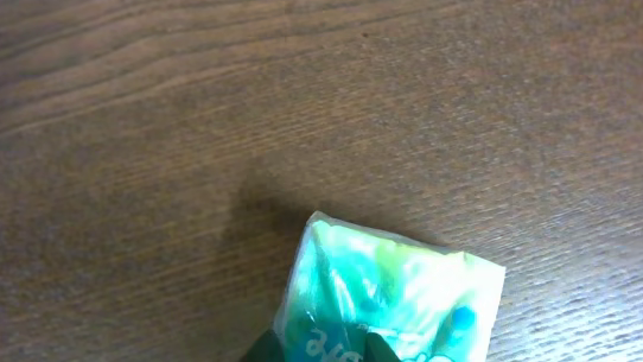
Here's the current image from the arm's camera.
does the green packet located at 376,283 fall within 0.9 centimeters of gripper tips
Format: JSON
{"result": false}
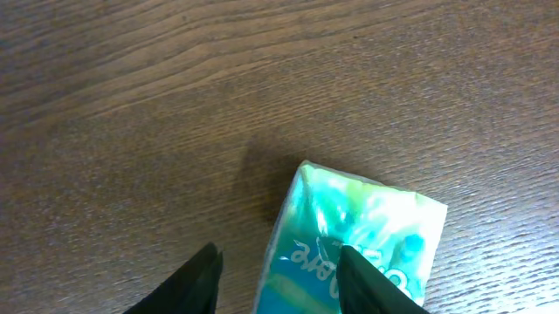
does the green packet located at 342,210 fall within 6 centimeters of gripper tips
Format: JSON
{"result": true}
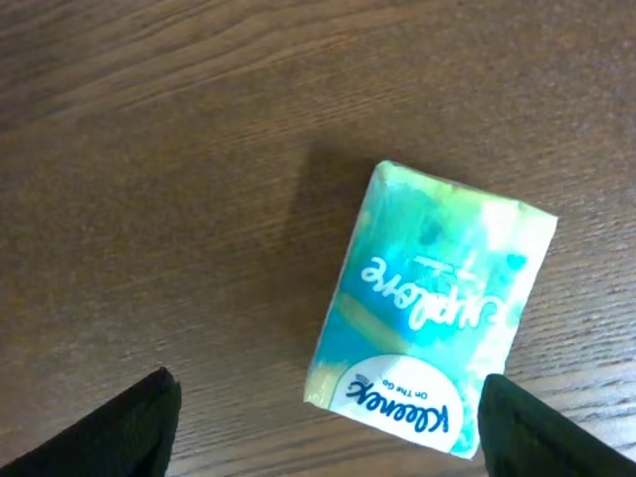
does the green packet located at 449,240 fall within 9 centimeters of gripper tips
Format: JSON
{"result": true}
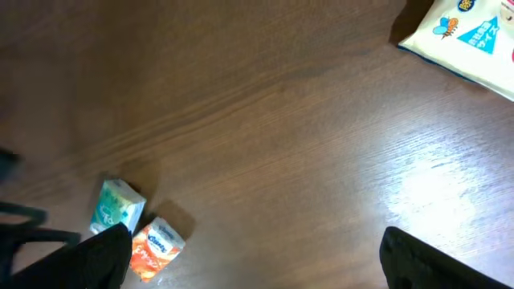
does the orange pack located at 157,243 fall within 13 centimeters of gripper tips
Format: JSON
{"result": false}
